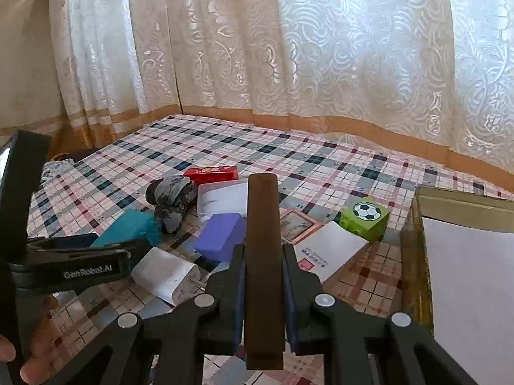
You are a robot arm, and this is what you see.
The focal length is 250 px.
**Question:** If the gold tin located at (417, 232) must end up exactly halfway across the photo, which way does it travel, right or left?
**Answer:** left

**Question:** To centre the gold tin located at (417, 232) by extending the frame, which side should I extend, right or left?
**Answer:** right

